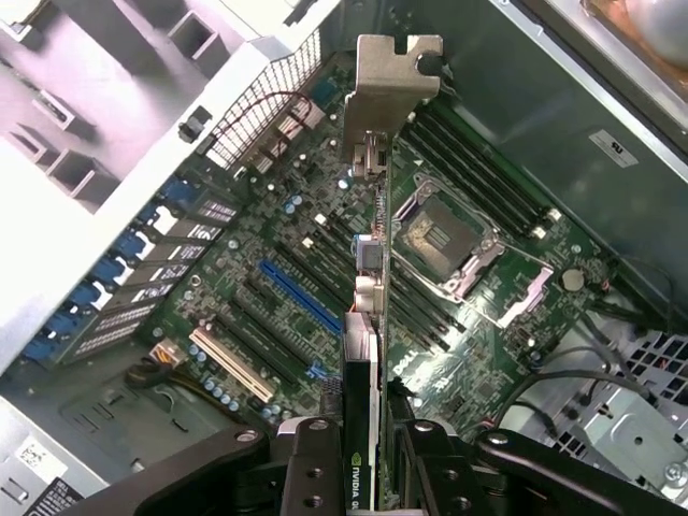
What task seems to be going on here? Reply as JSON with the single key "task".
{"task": "installing or removing an expansion card in a computer"}
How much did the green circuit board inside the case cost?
The photo doesn't show what the board cost, so I can't tell.
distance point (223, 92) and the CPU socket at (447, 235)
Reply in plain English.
The distance from point (223, 92) to the CPU socket at (447, 235) is 22.3 centimetres.
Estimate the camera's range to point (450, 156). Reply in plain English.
Looking through the camera, point (450, 156) is about 36.2 centimetres away.
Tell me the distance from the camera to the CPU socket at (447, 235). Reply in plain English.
Measured from the camera, the CPU socket at (447, 235) is 36.5 centimetres away.
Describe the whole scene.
A black gripper holds an expansion card with a metal bracket above an open computer case. Below it is a green motherboard with a processor socket, memory slots and several expansion slots, including a blue one. Blue clips line the slot openings on the left, and cables run along the right side of the case.
